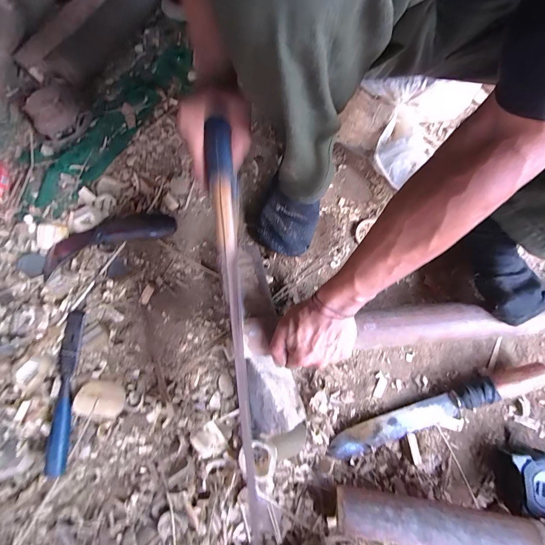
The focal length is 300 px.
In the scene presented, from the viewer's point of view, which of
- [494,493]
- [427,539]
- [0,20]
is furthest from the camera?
[0,20]

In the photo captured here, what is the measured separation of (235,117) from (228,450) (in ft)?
1.430

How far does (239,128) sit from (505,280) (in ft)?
1.339

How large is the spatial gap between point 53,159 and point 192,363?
1.400 ft

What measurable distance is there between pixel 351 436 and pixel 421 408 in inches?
4.45

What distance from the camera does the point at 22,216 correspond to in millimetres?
495

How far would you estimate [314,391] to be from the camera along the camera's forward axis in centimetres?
46.6

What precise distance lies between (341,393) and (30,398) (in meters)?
0.459

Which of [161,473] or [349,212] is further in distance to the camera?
[349,212]

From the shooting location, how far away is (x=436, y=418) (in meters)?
0.452

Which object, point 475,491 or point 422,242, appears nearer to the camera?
point 422,242

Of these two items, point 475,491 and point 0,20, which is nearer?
point 475,491

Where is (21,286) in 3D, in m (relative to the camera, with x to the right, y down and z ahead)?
(-0.400, 0.022, 0.478)

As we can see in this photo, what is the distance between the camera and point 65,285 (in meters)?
0.479

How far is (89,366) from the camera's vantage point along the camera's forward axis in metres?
0.468

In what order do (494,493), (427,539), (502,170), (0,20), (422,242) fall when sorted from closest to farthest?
(502,170), (422,242), (427,539), (494,493), (0,20)

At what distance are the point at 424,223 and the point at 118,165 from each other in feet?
1.673

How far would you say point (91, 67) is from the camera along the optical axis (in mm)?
570

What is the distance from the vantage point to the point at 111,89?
557mm

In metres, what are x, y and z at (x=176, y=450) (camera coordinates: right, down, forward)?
(-0.143, 0.265, 0.446)

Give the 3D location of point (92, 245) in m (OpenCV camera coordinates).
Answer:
(-0.299, -0.044, 0.500)

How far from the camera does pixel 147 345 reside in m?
0.480

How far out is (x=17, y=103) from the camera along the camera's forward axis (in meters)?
0.558
